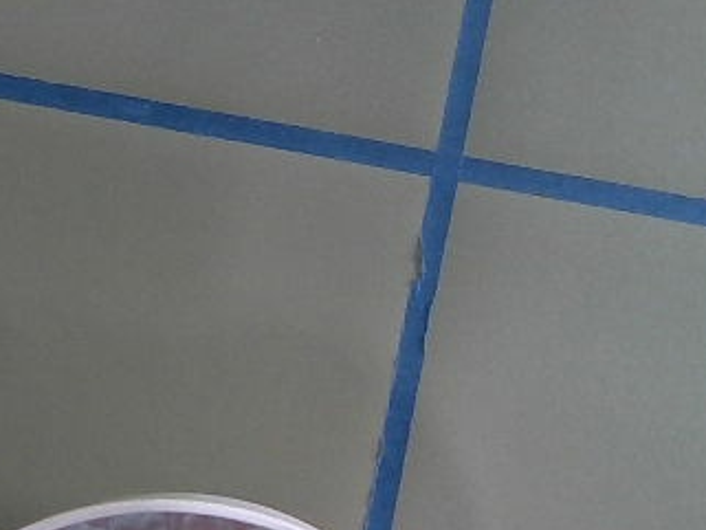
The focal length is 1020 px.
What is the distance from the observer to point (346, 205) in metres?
0.395

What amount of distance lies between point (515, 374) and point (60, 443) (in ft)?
0.583

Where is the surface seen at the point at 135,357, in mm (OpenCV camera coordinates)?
(-85, 36, 392)

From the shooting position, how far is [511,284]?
40.0 cm

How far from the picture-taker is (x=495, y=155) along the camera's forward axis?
397 mm

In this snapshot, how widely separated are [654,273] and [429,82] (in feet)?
0.368

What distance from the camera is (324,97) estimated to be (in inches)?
15.46

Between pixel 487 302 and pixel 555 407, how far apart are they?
0.156ft

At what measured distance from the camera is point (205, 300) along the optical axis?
39.3 cm

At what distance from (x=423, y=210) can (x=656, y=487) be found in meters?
0.137

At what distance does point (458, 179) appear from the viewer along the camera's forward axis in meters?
0.397

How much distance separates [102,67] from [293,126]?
0.079 meters

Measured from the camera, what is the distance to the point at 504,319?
40.0 cm

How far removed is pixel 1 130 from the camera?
386 mm

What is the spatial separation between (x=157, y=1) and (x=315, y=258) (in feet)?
0.388

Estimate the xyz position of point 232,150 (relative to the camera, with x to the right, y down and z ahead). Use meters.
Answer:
(-0.047, -0.044, 0.391)

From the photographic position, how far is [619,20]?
1.306 ft

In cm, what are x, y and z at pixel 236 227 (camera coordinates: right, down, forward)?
(-4.5, -1.4, 39.3)
